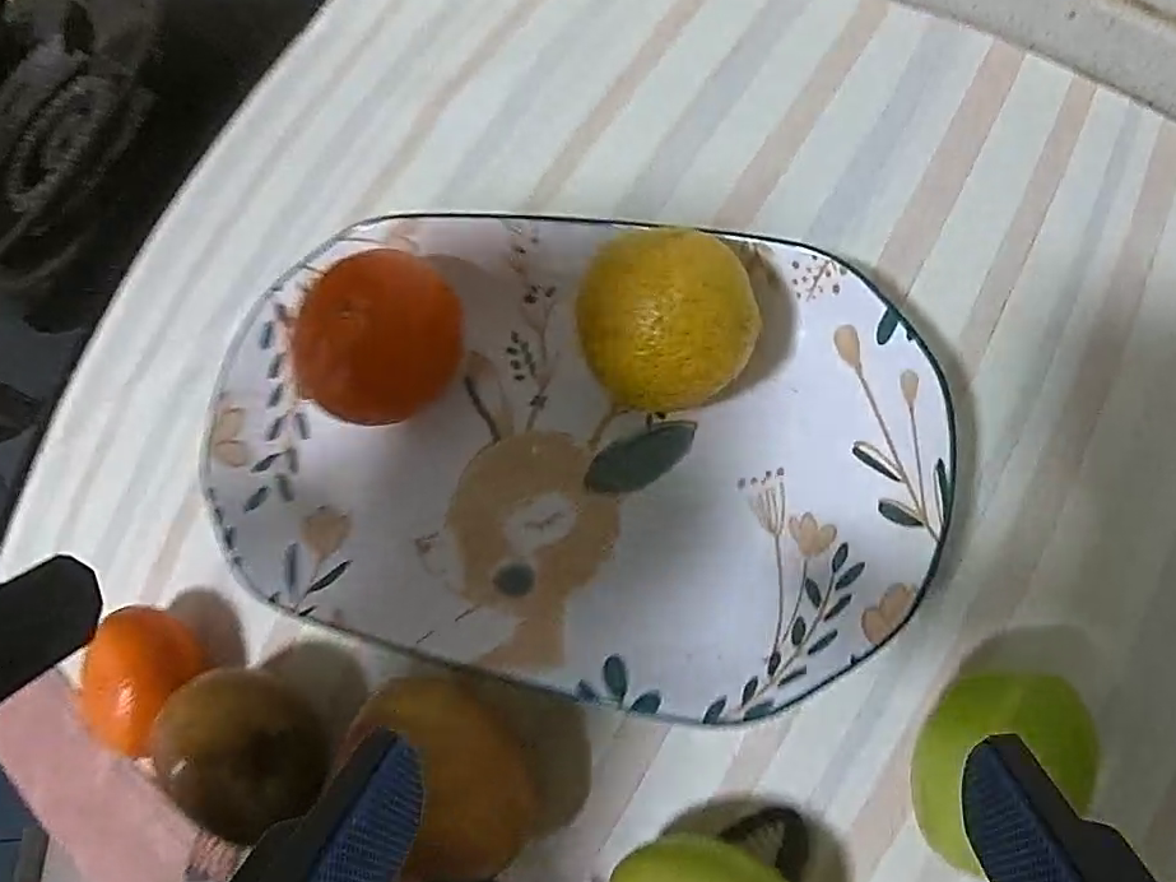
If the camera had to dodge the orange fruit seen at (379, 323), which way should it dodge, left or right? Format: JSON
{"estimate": "right"}
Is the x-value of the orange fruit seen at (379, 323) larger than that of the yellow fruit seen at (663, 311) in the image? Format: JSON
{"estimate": "no"}
